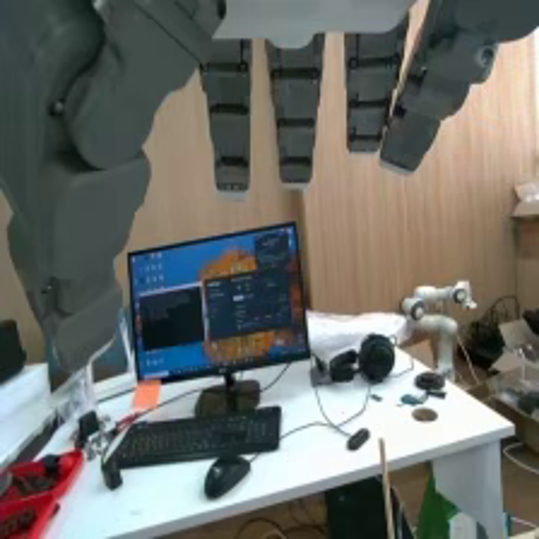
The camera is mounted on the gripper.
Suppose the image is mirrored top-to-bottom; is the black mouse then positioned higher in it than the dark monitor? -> yes
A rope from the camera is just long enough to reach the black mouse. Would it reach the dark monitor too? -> no
